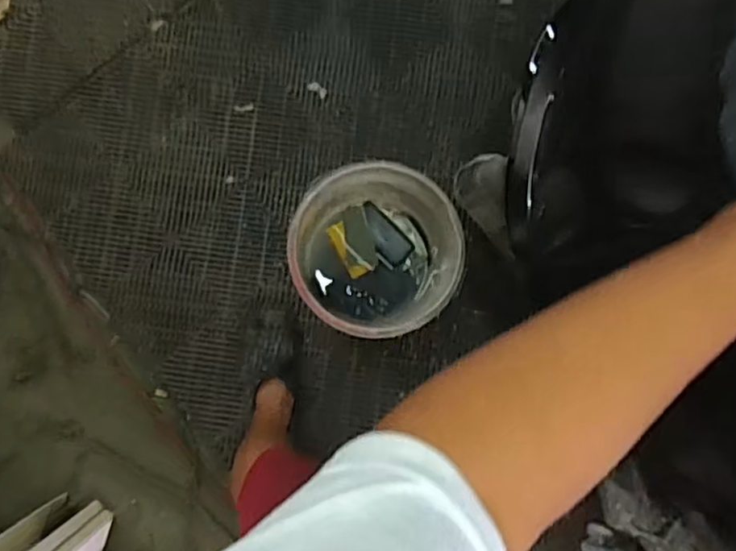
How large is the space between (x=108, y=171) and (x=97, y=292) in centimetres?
26.9

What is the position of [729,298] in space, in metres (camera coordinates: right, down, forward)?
(0.179, 0.011, 0.335)

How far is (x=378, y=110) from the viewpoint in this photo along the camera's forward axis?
144.3 centimetres

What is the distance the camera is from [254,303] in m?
1.38

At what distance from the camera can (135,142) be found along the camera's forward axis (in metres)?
1.40

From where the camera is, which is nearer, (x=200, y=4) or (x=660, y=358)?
(x=660, y=358)

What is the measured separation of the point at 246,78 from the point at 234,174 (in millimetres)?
221

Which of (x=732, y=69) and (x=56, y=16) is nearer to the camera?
(x=732, y=69)

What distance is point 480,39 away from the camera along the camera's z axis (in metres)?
1.44

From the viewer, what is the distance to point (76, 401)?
1410 mm

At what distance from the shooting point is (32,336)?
1350mm

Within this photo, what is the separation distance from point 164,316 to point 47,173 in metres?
0.41

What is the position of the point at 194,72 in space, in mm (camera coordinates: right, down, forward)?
(-392, -458, 1416)

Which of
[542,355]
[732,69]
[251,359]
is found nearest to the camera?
[542,355]

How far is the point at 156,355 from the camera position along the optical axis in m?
1.39

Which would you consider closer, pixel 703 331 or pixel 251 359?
pixel 703 331

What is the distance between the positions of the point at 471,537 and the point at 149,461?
4.245 feet

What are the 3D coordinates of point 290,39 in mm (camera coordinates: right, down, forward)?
(-176, -531, 1424)

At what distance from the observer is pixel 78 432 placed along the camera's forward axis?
135.7 cm

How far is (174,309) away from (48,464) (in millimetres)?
413

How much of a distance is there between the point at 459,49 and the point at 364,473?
1.31 meters

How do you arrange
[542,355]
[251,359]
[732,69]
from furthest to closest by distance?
1. [251,359]
2. [732,69]
3. [542,355]

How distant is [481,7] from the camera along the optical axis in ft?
4.74
